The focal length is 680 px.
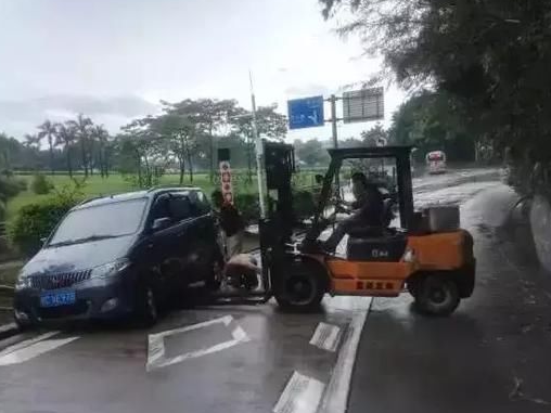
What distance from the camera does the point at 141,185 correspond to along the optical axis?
19358 millimetres

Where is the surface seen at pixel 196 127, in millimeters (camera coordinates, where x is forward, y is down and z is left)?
(24351, -2847, 2828)

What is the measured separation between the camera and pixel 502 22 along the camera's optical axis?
6.85 meters

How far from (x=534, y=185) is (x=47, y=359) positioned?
30.9 feet

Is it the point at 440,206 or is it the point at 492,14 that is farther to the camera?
the point at 440,206

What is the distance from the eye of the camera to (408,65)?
8605 millimetres

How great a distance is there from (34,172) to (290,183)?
16.0 m

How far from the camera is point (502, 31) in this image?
698 cm

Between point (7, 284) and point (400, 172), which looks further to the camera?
point (7, 284)

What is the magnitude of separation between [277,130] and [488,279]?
17.6 metres

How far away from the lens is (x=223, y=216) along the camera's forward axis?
12841mm

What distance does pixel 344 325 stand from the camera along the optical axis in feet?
27.1

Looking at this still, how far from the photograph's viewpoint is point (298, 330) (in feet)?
26.3

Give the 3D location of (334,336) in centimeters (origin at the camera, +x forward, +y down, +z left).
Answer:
(769, 146, -66)

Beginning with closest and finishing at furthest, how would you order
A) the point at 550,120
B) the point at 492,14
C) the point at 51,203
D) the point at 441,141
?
the point at 492,14
the point at 550,120
the point at 51,203
the point at 441,141

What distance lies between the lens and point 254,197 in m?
23.0

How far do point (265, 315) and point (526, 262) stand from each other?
20.8ft

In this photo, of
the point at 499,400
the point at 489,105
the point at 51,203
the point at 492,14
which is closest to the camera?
the point at 499,400

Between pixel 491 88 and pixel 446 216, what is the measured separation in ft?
6.46

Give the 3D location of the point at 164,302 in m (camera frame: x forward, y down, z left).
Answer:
(9.55, 1.36, 1.57)

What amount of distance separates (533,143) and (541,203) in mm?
3988

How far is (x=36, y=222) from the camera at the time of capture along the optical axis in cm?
1412
